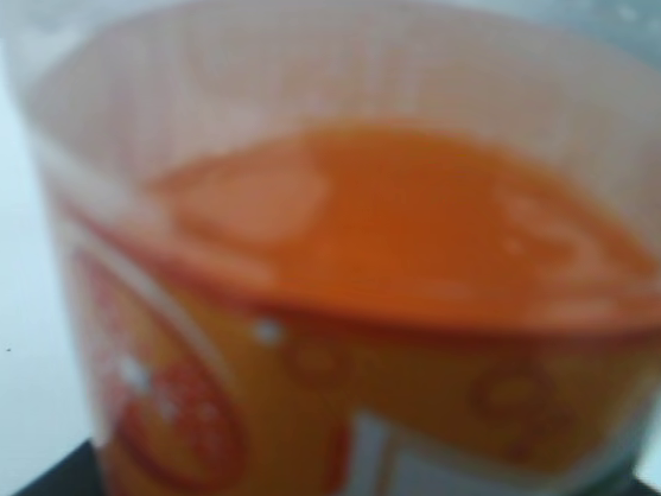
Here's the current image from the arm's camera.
Q: the camera and pixel (33, 239) less than 63 cm apart? True or false?
A: true
Q: How far is pixel (33, 241) from pixel (46, 458)? Tell me briefly.
A: About 11.0 cm.
Q: Of pixel (45, 338) and pixel (33, 241), which has the smaller depth? Tell me briefly.
A: Going with pixel (45, 338).
Q: depth check: pixel (12, 337) vs pixel (8, 217), which is farther
Tell me briefly.
A: Pixel (8, 217) is the more distant one.
Q: Is pixel (29, 437) more distant from the camera than 40 cm? True or false?
A: false
Q: Need depth of pixel (46, 458) from the camera. Tell me briefly.
A: It's roughly 17.7 cm from the lens.
Q: Distance between pixel (12, 337) and pixel (8, 217) please
Tell me briefly.
A: That's roughly 7.6 cm.
